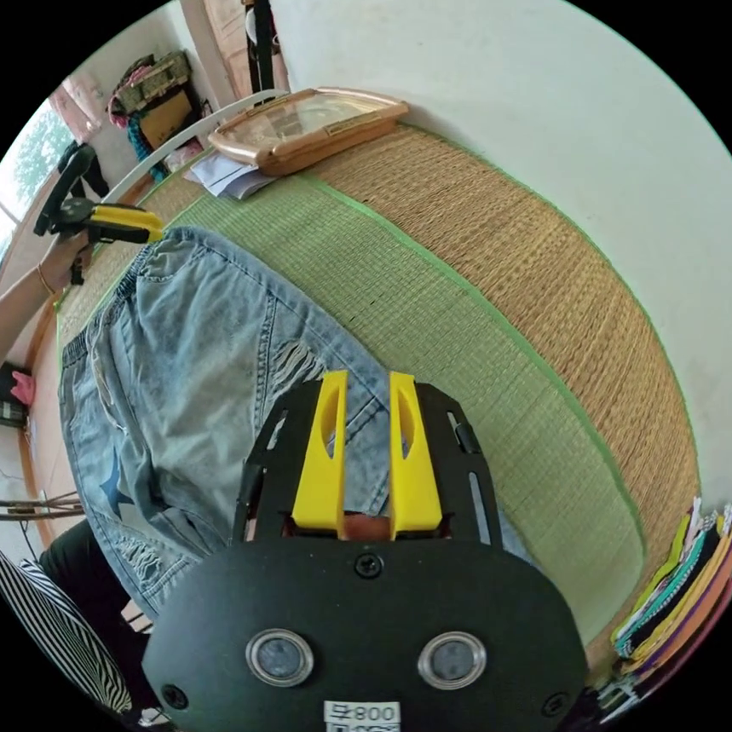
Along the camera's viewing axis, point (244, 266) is 11 in out.
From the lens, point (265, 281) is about 11 in away.
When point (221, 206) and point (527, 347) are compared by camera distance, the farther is point (221, 206).
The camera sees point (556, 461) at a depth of 9 in.
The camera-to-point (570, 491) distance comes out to 8 in.
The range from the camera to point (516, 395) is 9 in.
